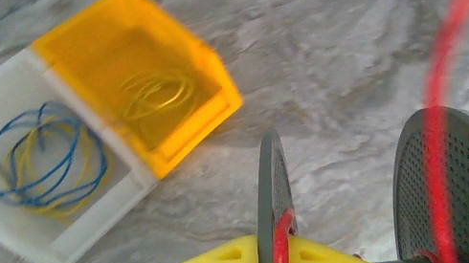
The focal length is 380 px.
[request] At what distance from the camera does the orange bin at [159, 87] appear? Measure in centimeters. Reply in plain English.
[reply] The orange bin at [159, 87] has a depth from the camera of 42.5 centimeters.
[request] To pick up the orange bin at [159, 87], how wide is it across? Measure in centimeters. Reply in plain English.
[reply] Width-wise, the orange bin at [159, 87] comes in at 12.2 centimeters.
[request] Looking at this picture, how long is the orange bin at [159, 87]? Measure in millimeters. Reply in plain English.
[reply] Lengthwise, the orange bin at [159, 87] comes in at around 184 millimeters.
